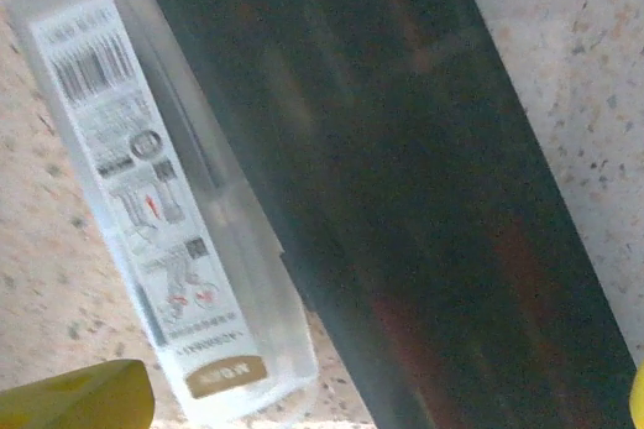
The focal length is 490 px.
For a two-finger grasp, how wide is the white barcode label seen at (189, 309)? 23 millimetres
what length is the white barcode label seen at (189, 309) 100 millimetres
